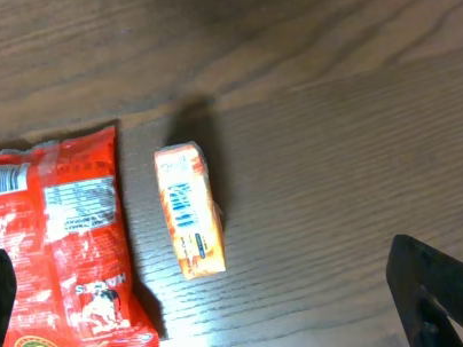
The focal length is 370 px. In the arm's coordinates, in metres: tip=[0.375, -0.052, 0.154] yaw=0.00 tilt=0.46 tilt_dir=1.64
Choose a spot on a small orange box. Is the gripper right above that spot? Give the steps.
Small orange box: pixel (190, 213)
Spot straight below the gripper: (199, 207)
Gap right in the image: about -0.005 m
Gap up in the image: about -0.003 m
Image right, in the arm's axes = (cos(yaw), sin(yaw)) = (cos(0.00), sin(0.00)) = (1.000, 0.000)
Image up, in the arm's axes = (-sin(yaw), cos(yaw)) = (0.000, 1.000)
Move = gap right * image right + gap up * image up = -0.005 * (1.000, 0.000) + (-0.003) * (0.000, 1.000) = (-0.005, -0.003) m
Target = tip + move = (0.375, -0.052) + (-0.005, -0.003) = (0.370, -0.055) m
Length of the move = sqrt((-0.005)^2 + (-0.003)^2) = 0.006 m
Lined up (within 0.02 m)? 0.006 < 0.02, so yes
